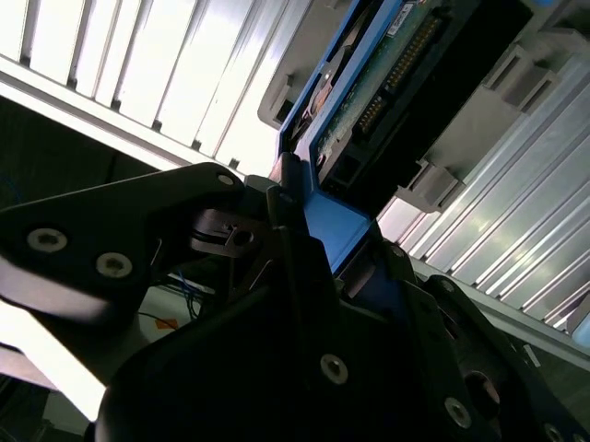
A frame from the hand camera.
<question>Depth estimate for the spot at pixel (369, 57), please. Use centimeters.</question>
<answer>Around 14.9 centimeters.</answer>
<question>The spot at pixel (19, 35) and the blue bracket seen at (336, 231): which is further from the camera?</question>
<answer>The spot at pixel (19, 35).</answer>
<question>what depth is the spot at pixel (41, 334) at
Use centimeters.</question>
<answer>Around 6.6 centimeters.</answer>
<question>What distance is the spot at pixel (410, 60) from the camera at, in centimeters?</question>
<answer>Around 11.7 centimeters.</answer>
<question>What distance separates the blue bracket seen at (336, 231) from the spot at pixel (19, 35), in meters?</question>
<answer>Around 0.337 meters.</answer>
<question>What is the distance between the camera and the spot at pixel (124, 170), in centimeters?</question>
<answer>Around 123.7 centimeters.</answer>
